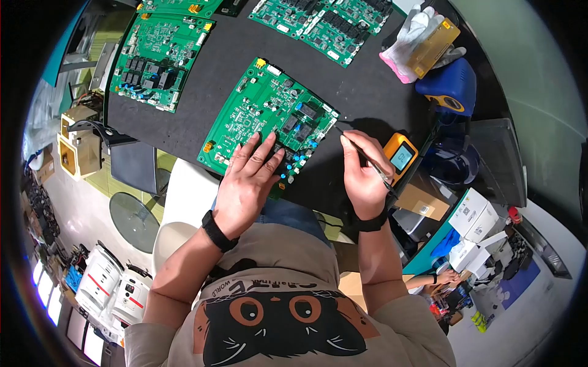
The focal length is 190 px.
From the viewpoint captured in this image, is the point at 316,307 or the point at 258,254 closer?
the point at 316,307

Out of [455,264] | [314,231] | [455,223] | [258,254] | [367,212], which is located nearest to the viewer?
[367,212]

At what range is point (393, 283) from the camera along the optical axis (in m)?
0.308

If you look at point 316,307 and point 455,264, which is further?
point 455,264

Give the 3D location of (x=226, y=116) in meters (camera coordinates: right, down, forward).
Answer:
(-0.131, -0.112, 0.271)

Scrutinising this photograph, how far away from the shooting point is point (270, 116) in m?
0.288

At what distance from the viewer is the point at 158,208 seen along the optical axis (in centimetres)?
105.1

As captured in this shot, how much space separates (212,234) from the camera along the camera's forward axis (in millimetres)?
251

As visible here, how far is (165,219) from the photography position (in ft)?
2.486

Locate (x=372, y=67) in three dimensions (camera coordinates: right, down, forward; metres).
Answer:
(0.116, -0.210, 0.271)

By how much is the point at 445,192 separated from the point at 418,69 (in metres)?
0.784

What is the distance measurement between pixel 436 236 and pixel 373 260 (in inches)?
26.48

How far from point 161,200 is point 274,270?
51.50 inches

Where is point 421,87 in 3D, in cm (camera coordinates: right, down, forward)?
(22.4, -19.5, 28.3)

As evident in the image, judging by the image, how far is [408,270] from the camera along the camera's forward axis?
0.801 meters

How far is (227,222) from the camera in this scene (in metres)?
0.255

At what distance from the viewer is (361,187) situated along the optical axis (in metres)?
0.253

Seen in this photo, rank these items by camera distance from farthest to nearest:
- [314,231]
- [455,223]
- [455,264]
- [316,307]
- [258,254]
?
[455,264]
[455,223]
[314,231]
[258,254]
[316,307]

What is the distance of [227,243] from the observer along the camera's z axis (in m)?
0.265

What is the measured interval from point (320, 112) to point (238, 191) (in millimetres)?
183

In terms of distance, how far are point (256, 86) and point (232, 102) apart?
46 mm

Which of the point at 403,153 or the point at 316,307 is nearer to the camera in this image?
the point at 316,307

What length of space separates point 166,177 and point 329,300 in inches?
55.58
